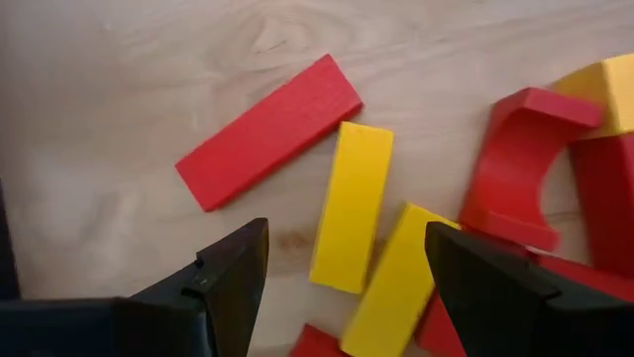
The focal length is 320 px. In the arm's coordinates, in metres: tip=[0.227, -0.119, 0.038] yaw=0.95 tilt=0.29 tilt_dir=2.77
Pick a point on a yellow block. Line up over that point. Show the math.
Yellow block: pixel (353, 204)
Spot straight below the gripper: (348, 219)
Offset right in the image ≈ 0.002 m
Offset up in the image ≈ 0.006 m
Image right, in the arm's axes = (cos(yaw), sin(yaw)) = (cos(0.95), sin(0.95)) = (0.582, 0.813)
Image up, in the arm's axes = (-sin(yaw), cos(yaw)) = (-0.813, 0.582)
Move = offset right × image right + offset up × image up = 0.002 × (0.582, 0.813) + 0.006 × (-0.813, 0.582) = (-0.004, 0.005) m
Target = tip + move = (0.227, -0.119) + (-0.004, 0.005) = (0.223, -0.114) m
Length of the move = √((-0.004)² + 0.005²) = 0.006 m
Lined up before the move (within 0.02 m)? 0.006 < 0.02, so yes
